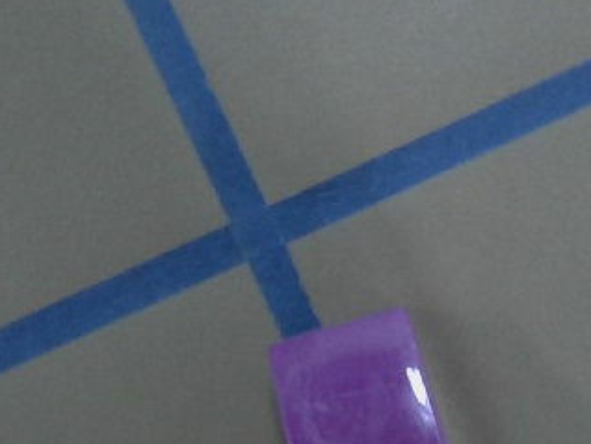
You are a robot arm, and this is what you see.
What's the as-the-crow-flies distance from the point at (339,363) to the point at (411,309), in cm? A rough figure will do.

3 centimetres

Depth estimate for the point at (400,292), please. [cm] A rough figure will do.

20 centimetres

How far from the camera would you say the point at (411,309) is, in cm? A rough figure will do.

20 centimetres

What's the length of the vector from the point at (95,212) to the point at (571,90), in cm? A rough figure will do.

12 centimetres

